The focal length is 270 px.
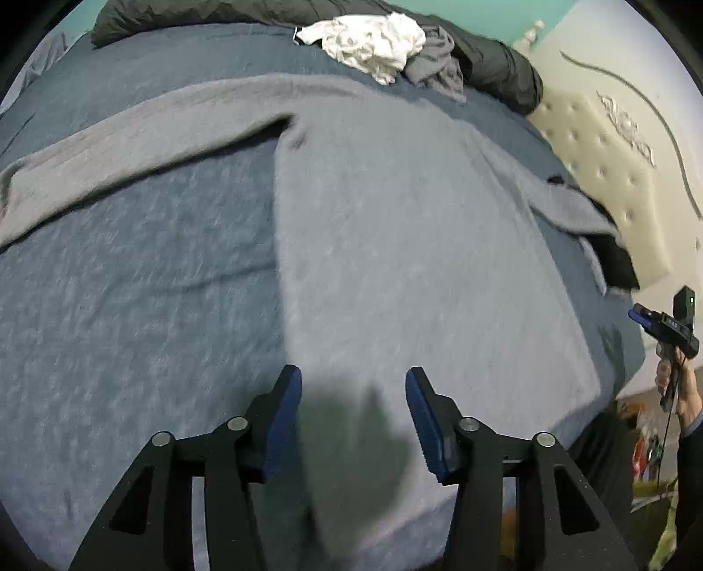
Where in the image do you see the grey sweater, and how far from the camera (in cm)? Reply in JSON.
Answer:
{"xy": [396, 245], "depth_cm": 24.4}

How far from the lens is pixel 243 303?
0.605ft

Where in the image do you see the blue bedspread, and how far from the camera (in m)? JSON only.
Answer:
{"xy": [132, 308], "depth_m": 0.149}

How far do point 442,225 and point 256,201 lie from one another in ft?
0.643

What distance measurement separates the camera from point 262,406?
0.285 ft

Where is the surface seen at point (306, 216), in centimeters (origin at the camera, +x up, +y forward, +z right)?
(7.3, 22.7, -4.0)

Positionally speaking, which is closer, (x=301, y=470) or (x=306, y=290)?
(x=301, y=470)

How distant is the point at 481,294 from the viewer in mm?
264

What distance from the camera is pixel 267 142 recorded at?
0.251 meters

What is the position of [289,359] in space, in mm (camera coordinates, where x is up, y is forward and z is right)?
(-39, 171, -41)

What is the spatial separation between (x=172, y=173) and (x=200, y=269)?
0.371 feet

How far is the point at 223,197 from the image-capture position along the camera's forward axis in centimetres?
21.4

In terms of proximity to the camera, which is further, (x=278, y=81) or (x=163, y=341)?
(x=278, y=81)

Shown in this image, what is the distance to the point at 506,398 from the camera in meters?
0.222

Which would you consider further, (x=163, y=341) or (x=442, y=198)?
(x=442, y=198)

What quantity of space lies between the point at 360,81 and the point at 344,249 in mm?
456

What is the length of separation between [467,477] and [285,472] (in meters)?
0.129

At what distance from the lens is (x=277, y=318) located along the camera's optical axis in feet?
0.605

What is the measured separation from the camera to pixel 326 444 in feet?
0.515
